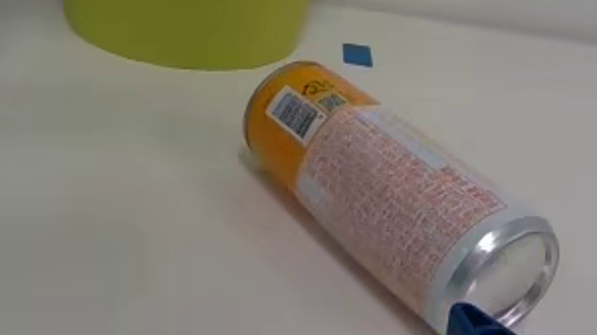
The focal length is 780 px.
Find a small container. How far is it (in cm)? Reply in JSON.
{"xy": [423, 223], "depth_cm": 26.1}
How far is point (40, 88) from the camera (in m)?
0.412
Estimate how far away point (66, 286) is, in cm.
27.4
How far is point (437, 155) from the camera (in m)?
0.281
